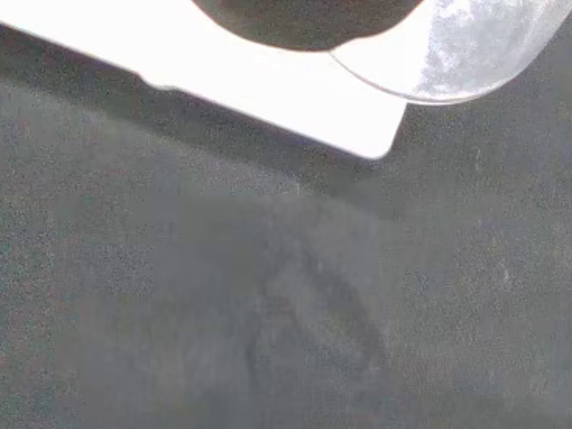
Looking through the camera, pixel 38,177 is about 299 millimetres away.
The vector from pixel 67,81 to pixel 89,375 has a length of 98 millimetres.
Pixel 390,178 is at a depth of 319 millimetres.
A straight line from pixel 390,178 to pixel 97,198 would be 95 millimetres long.
